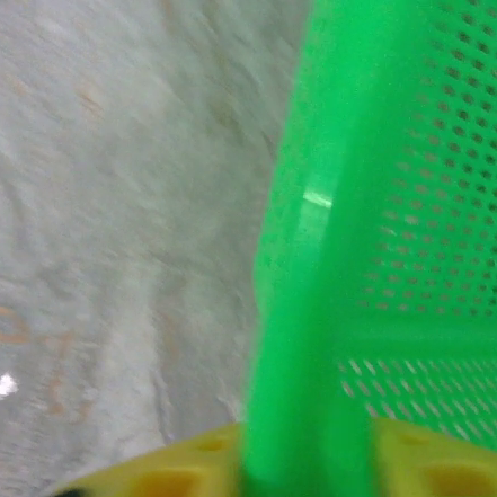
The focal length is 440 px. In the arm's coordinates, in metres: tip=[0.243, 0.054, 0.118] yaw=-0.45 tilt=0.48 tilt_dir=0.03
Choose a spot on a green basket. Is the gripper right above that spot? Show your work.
Green basket: pixel (459, 265)
Going straight down, the gripper lands at: (202, 305)
Error right in the picture: about 0.094 m
Error up in the picture: about 0.017 m
Picture right, in the arm's axes = (cos(yaw), sin(yaw)) = (cos(-0.45), sin(-0.45)) = (0.900, -0.435)
Picture up, in the arm's axes = (-sin(yaw), cos(yaw)) = (0.435, 0.900)
Move = error right * picture right + error up * picture up = 0.094 * (0.900, -0.435) + 0.017 * (0.435, 0.900) = (0.092, -0.026) m
Target = tip + move = (0.243, 0.054) + (0.092, -0.026) = (0.335, 0.028) m
Length of the move = sqrt(0.092^2 + (-0.026)^2) = 0.096 m
Lined up (within 0.02 m)? 0.096 >= 0.02, so no
